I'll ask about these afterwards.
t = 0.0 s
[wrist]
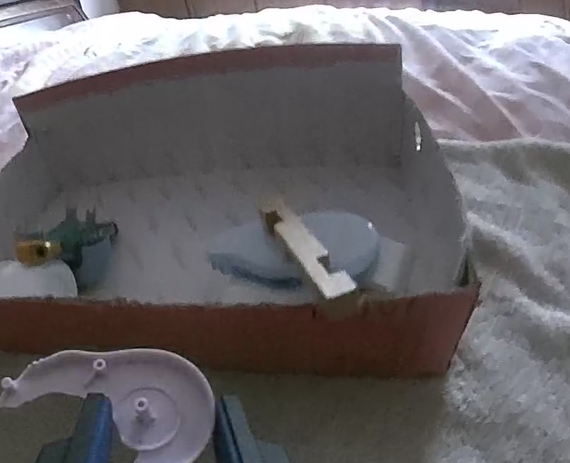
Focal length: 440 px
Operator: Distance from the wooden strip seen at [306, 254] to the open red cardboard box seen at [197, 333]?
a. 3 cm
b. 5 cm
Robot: b
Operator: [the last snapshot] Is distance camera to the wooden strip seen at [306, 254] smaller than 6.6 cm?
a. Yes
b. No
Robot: b
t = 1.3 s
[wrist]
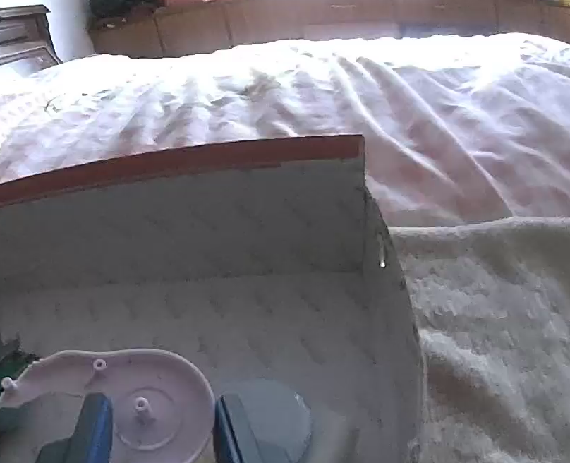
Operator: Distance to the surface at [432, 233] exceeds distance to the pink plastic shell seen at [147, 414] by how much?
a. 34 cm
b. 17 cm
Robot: b
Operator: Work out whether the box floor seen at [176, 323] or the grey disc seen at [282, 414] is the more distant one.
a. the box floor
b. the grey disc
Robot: a
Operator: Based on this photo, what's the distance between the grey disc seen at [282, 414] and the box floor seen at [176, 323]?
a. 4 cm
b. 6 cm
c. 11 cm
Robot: c
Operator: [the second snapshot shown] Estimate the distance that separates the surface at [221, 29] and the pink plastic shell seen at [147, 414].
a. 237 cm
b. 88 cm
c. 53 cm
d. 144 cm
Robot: a
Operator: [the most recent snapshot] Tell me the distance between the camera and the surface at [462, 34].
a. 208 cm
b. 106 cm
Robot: a
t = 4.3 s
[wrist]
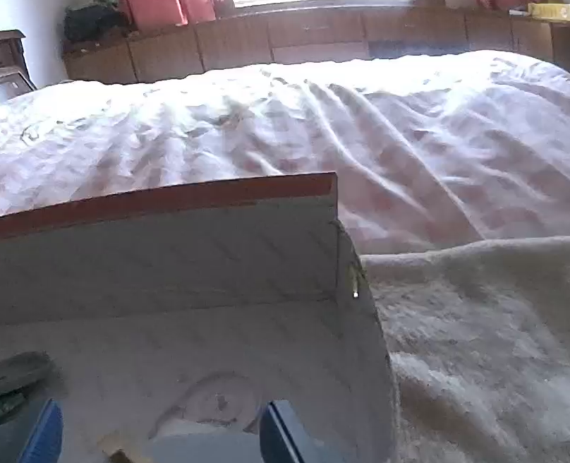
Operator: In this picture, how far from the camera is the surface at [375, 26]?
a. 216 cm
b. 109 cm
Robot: a
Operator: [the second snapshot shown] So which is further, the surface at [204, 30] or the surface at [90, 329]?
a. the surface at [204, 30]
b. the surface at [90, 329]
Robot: a
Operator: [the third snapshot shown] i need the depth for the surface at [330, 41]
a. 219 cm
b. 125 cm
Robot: a
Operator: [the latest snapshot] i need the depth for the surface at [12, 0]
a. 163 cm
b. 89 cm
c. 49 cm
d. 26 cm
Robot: a
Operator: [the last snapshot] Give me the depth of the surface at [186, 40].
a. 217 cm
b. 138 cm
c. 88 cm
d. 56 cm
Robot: a
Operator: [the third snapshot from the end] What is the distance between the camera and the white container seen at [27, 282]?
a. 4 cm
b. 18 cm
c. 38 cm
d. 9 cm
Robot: b
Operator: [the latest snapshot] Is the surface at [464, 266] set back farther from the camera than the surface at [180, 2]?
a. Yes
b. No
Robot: b
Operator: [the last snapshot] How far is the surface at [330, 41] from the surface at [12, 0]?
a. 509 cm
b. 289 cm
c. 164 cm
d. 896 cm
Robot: c
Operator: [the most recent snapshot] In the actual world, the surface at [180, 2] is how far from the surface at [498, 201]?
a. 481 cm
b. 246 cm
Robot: b
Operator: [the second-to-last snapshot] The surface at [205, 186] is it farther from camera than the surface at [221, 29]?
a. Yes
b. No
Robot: b
